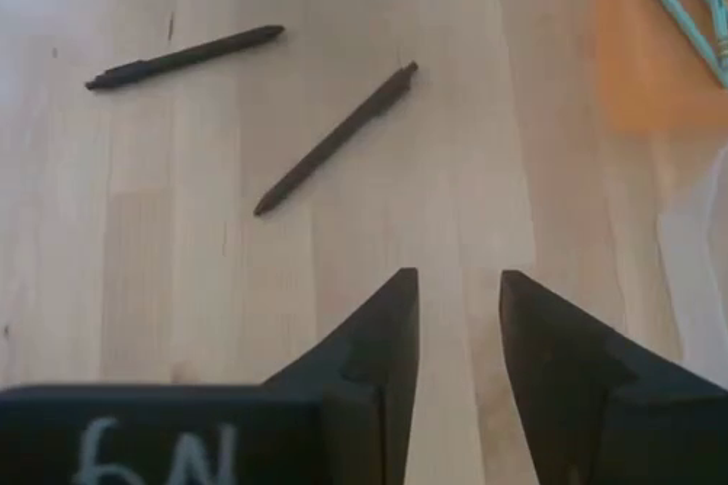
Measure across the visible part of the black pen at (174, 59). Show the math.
Real size ≈ 14.9 cm
Opposite edges: (86, 86), (282, 27)
Size in pixels = √((282 - 86)² + (86 - 27)²) = 205 px
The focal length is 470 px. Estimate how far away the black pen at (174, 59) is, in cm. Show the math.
Depth = focal length · real size / size in pixels = 470 · 14.9 / 205 = 34.2 cm
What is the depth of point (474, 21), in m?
0.336
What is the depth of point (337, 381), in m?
0.061
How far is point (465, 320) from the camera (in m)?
0.293
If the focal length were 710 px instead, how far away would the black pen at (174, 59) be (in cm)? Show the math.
Depth = focal length · real size / size in pixels = 710 · 14.9 / 205 = 51.6 cm
